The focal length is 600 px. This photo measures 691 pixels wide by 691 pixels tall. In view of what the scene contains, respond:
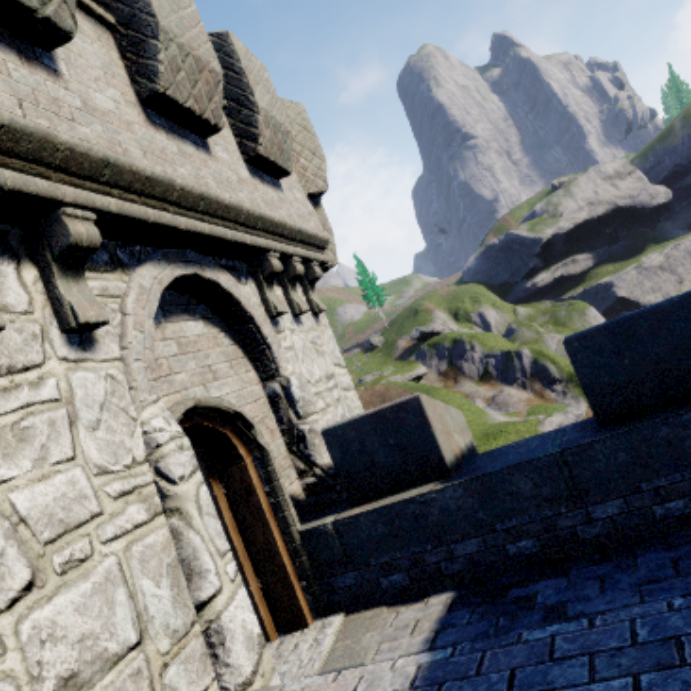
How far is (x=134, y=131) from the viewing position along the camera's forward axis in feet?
18.4

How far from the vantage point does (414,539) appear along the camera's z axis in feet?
22.0

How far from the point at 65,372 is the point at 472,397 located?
50287 mm

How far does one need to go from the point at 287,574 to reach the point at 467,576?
2044 millimetres

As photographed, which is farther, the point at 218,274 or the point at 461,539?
the point at 218,274

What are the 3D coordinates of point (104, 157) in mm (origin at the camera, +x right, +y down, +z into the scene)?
(-1882, -1507, 4842)

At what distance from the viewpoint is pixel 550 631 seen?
10.1ft

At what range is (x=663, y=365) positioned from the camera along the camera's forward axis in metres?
5.69

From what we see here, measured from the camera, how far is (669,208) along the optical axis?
7233 cm

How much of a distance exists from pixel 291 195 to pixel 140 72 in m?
4.33

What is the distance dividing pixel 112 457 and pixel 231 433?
2.62 meters

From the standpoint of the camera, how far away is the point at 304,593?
23.9 feet

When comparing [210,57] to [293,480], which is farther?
[293,480]

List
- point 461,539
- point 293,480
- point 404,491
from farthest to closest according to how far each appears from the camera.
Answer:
point 293,480
point 404,491
point 461,539

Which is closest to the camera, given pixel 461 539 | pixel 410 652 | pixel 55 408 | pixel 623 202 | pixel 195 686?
pixel 55 408

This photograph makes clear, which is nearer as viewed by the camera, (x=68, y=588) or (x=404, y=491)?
(x=68, y=588)

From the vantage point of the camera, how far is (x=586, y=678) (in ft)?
8.61

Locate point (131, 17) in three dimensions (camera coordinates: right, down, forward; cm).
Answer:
(-207, -322, 585)

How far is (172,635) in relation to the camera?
14.6ft

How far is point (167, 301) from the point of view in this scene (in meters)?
6.77

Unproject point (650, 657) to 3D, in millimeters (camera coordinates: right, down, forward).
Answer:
(1295, 1305, 2559)

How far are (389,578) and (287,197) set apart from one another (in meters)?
5.95

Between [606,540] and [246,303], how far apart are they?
482cm
